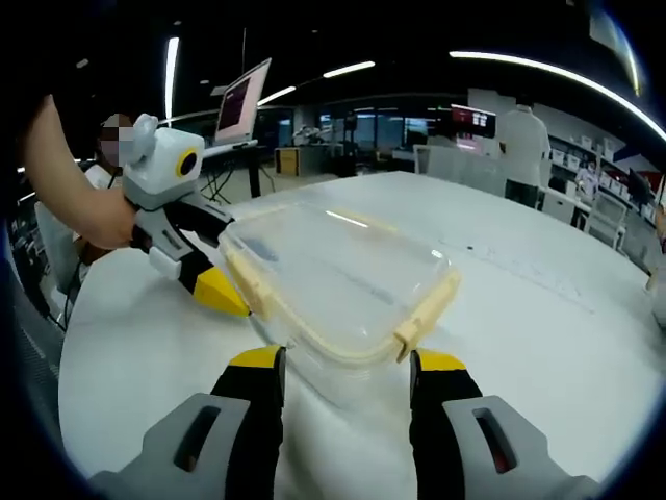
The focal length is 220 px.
The open laptop seen at (x=242, y=104) appears at a camera distance of 484 millimeters.
Comparing the point at (x=507, y=213) and the point at (x=318, y=129), the more distant object is the point at (x=318, y=129).
Of the point at (x=279, y=354) and the point at (x=438, y=339), the camera is closer to the point at (x=279, y=354).
The distance between the camera and the point at (x=246, y=279) comes out to 117 millimeters.
Between the point at (x=438, y=339) and the open laptop seen at (x=242, y=104), the distance is 699 millimeters.
The actual distance between the point at (x=279, y=354) and the point at (x=318, y=129) is close to 5485 millimeters.
